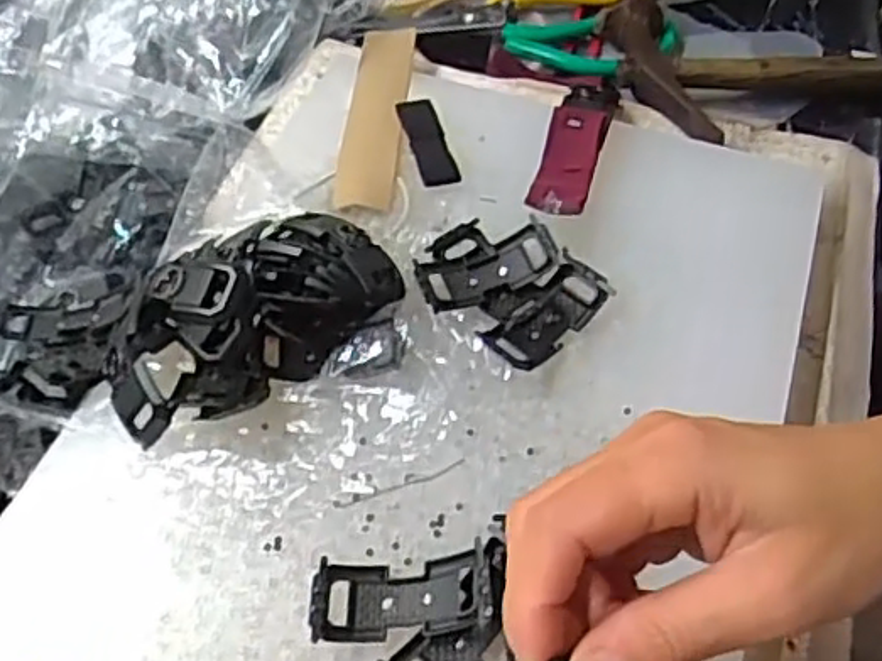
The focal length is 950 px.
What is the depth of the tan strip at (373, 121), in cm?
47.0
